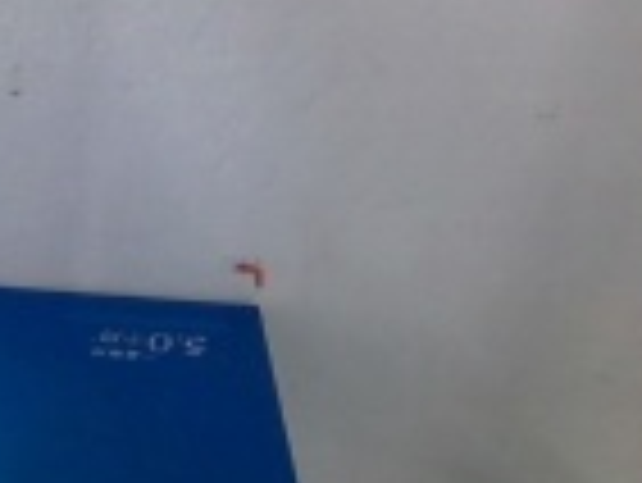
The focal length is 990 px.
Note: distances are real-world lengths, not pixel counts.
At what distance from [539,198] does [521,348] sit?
52 millimetres

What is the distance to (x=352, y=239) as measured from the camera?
1.036 feet

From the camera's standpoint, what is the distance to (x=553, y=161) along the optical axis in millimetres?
317

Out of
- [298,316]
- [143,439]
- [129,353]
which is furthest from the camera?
[298,316]

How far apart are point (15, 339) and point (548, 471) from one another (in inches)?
7.52

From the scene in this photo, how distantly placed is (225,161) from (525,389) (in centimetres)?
12.9

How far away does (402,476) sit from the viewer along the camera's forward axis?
35.5cm

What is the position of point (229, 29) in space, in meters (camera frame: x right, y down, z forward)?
(-0.027, -0.061, 0.281)

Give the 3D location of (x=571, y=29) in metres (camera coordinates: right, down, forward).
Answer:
(0.071, -0.062, 0.300)

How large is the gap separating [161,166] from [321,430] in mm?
108

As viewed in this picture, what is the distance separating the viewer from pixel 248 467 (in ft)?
0.797

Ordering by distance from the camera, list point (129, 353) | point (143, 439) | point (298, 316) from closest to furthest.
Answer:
point (143, 439) < point (129, 353) < point (298, 316)

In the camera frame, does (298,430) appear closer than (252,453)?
No

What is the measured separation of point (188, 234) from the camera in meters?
0.305

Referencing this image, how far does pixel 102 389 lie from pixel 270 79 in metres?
0.101

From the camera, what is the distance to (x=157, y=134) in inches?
11.42

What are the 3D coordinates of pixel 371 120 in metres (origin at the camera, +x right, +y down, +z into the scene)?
(0.014, -0.036, 0.301)

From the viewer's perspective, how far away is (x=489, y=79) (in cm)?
30.2

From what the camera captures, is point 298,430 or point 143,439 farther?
point 298,430

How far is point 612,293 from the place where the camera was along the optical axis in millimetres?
340

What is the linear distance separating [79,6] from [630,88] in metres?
0.165

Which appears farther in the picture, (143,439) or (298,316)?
(298,316)

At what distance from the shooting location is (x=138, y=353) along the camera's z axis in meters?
0.279
